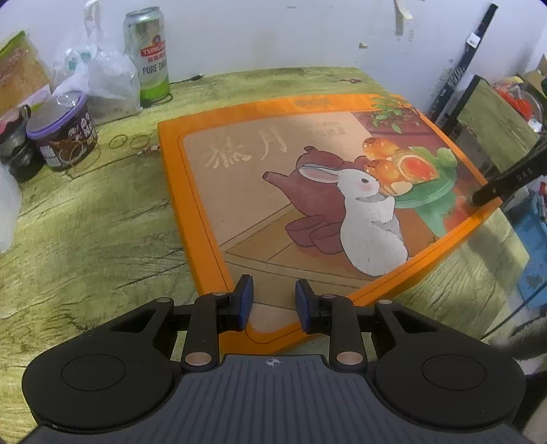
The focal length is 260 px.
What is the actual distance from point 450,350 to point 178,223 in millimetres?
191

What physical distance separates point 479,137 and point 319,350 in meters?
0.893

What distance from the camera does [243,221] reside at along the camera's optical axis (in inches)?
7.58

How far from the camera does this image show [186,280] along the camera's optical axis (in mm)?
219

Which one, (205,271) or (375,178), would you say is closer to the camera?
(205,271)

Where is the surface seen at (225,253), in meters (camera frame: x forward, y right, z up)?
(0.177, -0.034, -0.019)

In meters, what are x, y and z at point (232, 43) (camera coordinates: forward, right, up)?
(0.387, -0.076, 0.340)

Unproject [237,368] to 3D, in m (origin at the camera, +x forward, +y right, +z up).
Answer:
(0.058, -0.009, -0.036)

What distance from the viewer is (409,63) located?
1.910 ft

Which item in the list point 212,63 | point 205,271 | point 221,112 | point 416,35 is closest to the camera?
point 205,271

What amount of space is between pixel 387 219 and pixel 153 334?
0.664 ft

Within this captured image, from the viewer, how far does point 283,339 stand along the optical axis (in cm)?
15.0

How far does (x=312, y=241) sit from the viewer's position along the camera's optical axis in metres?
0.191

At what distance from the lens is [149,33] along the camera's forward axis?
0.260 metres

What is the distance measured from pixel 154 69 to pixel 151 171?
182mm

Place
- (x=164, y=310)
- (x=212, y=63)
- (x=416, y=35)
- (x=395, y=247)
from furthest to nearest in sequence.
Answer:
1. (x=416, y=35)
2. (x=212, y=63)
3. (x=395, y=247)
4. (x=164, y=310)

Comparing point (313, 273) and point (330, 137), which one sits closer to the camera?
point (313, 273)

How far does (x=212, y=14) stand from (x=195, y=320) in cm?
47.0

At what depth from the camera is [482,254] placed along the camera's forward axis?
275 mm

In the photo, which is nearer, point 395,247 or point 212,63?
point 395,247

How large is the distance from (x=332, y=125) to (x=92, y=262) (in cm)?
30.2

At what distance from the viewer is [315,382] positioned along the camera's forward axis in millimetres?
53

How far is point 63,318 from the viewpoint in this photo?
17.6cm
